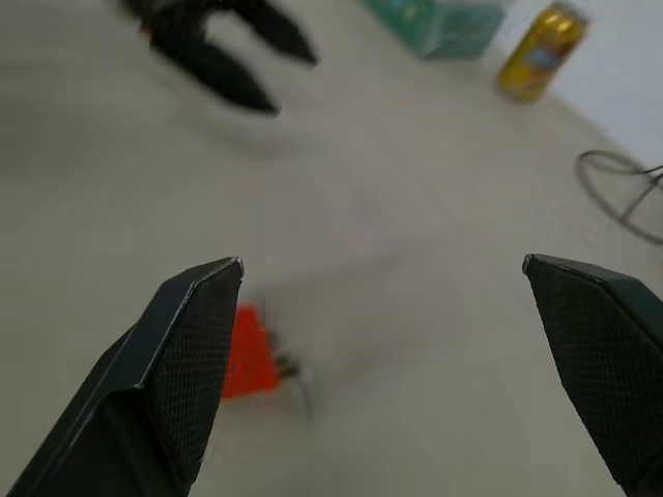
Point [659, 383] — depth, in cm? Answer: 6.1cm
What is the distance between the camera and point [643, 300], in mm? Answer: 69mm
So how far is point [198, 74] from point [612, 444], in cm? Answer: 28.7cm
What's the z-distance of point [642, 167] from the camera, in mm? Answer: 588mm
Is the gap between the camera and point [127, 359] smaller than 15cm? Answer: yes
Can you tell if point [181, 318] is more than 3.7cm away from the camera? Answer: yes
